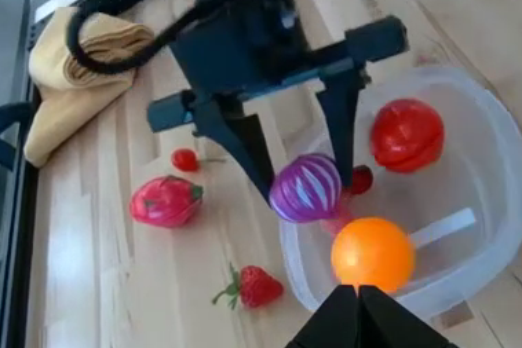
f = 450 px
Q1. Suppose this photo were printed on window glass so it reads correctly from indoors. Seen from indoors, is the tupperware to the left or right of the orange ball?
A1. Right

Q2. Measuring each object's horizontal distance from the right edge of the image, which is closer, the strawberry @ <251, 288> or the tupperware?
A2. The tupperware

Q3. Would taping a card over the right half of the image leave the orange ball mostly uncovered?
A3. No

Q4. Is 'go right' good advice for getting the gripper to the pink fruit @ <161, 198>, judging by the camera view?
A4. No

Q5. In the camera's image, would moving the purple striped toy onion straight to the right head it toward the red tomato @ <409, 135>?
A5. Yes

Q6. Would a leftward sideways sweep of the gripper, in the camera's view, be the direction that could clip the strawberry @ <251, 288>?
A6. Yes

